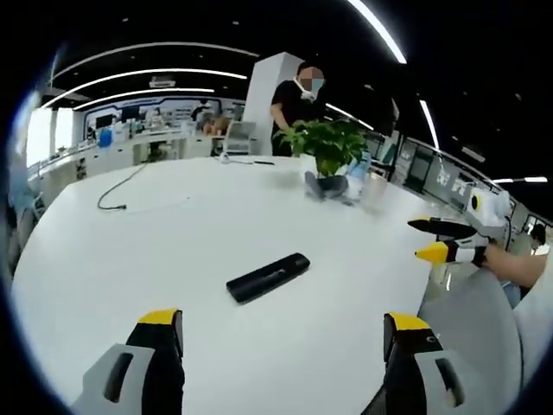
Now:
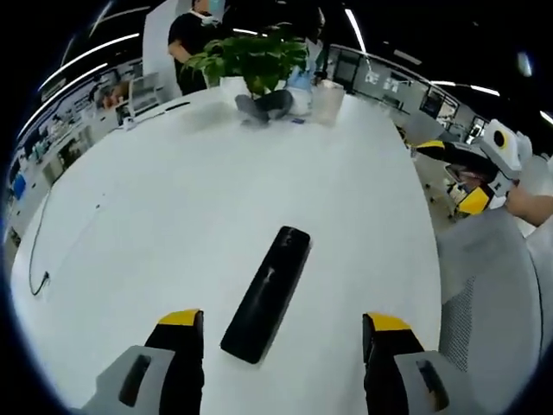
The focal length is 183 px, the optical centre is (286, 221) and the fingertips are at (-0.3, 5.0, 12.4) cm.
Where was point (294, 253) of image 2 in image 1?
[296, 266]
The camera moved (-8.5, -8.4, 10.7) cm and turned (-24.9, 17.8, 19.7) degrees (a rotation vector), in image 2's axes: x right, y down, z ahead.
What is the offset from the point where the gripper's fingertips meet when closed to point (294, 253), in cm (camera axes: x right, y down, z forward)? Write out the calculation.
In image 1: (296, 266)
Lens distortion: small
Corrected for the turn = (296, 266) rotated by (24.9, -17.8, -19.7) degrees = (240, 190)
Disparity in y = 190 - 253 = -63 px
Pixels from centre = 190 - 221 = -31 px
Depth = (focal length * move down - pixels from centre * move ahead) / disparity = (183 * (-8.4) - (-31) * 10.7) / (-63) = (-1537.2 - (-331.7)) / (-63) = -1205.5 / (-63) = 19.1 cm
Right of the camera = (x - centre x) * depth / focal length = (294 - 286) * 19.1 / 183 = 0.8 cm
Down from the camera = (y - centre y) * depth / focal length = (253 - 221) * 19.1 / 183 = 3.3 cm
Offset = (right, down, depth) - fingertips = (0.8, 3.3, 19.1) - (-0.3, 5.0, 12.4) = (1.1, -1.7, 6.7) cm
If I closed now, would that point be between the fingertips? no
